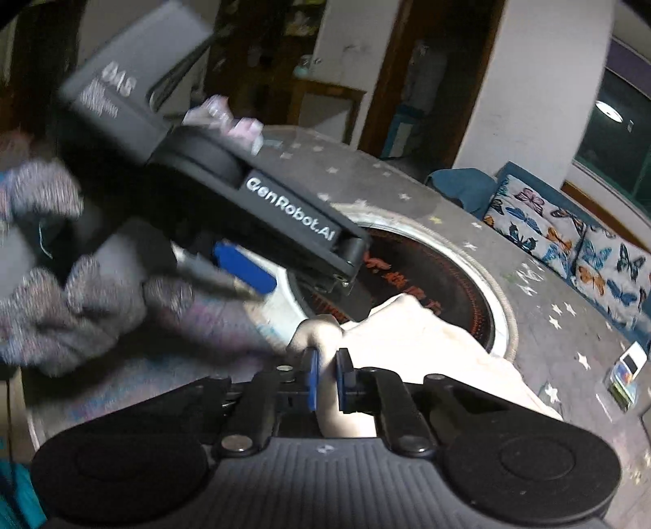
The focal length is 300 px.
1. Can you see whether pixel 335,128 or pixel 537,88 is farther from the camera?
pixel 335,128
2. Please report the distance between the lens and pixel 561,328. Answer in centimetres.
32
3. Depth reading at pixel 468,79, in centimetres?
281
4. quick q: pixel 288,41 farther from cam than pixel 424,239?
yes
